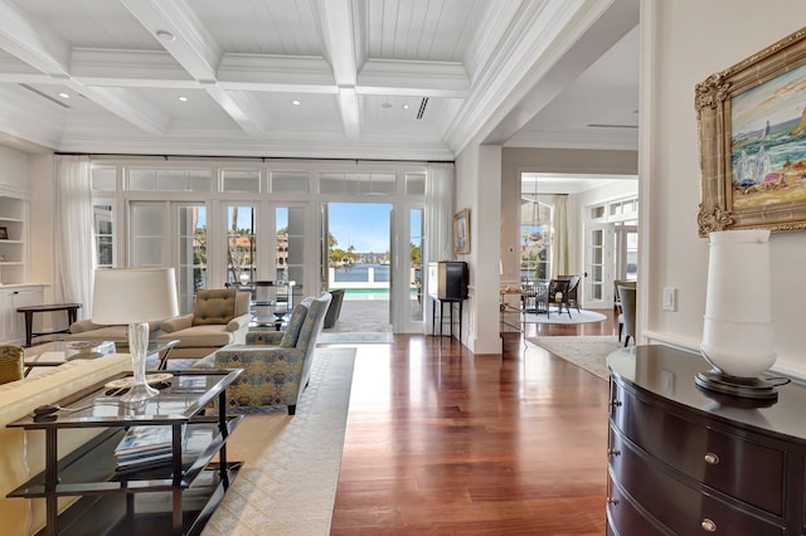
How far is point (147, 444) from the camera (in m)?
2.020
